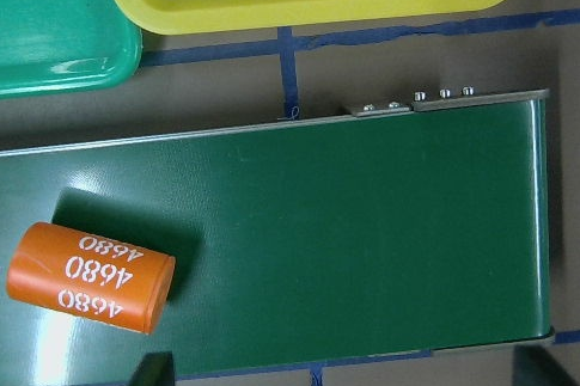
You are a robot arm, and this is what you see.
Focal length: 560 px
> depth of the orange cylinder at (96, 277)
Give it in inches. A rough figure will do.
12 in
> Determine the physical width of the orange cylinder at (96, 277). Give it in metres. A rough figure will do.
0.05 m
